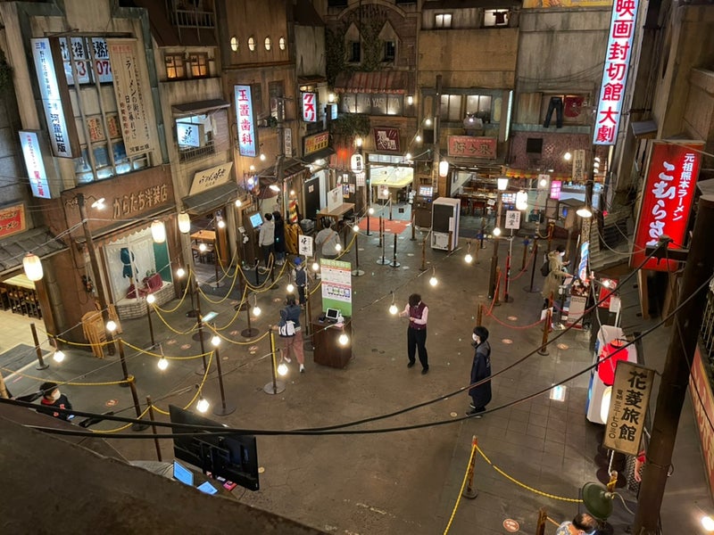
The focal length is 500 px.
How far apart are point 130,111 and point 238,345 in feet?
26.3

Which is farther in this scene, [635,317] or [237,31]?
[237,31]

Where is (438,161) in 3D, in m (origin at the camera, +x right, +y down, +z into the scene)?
(4.10, -5.31, 25.08)

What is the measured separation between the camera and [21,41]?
40.2ft

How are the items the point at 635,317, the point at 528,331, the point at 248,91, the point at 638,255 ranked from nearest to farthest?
the point at 638,255, the point at 635,317, the point at 528,331, the point at 248,91

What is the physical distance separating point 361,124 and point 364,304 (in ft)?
41.4

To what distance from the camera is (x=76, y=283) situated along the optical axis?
48.2ft

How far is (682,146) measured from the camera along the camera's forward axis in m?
8.58

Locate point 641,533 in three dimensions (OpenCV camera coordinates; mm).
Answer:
(3874, 3631, 6812)

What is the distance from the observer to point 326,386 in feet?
43.3

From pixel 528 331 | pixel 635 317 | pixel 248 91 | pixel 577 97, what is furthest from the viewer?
pixel 577 97

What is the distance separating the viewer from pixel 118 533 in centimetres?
156

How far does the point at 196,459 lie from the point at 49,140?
31.8 ft

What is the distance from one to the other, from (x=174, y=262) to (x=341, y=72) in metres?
14.1

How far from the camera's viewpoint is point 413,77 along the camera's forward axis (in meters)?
25.1

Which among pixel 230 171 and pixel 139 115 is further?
pixel 230 171

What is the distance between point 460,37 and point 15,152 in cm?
1899

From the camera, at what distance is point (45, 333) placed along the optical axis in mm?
16000

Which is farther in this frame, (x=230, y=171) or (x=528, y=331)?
(x=230, y=171)

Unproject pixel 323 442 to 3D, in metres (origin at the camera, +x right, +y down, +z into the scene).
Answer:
(-0.75, 3.93, 11.21)

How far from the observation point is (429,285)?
63.8 feet

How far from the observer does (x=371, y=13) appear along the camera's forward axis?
981 inches

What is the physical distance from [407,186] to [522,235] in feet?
29.6
